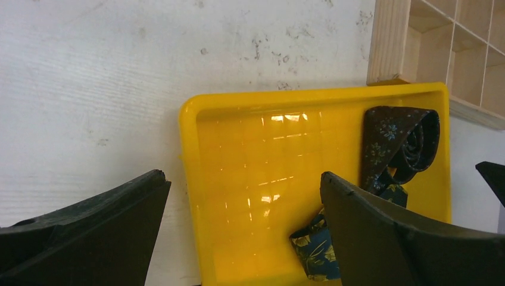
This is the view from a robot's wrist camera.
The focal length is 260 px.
Only counting the approach direction, the pale wooden compartment tray seen at column 439, row 37 is forward of the fingertip plane by 12 inches.
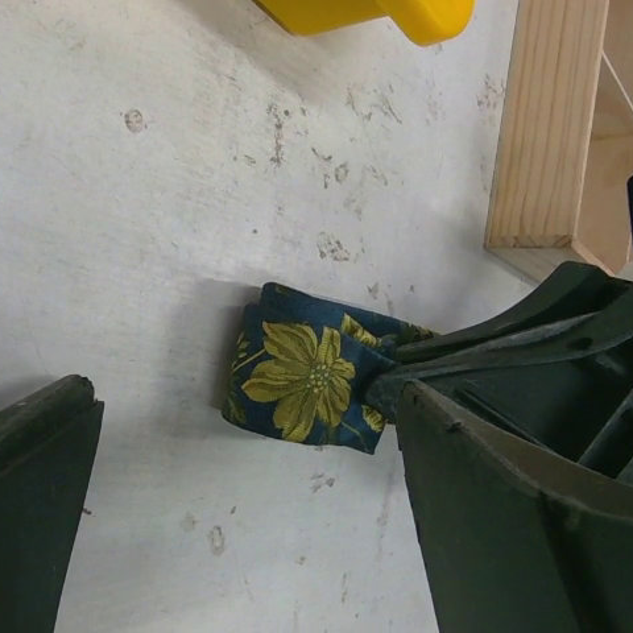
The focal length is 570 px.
Only counting the approach direction, the pale wooden compartment tray seen at column 586, row 141 is forward of the fingertip plane by 8 inches.
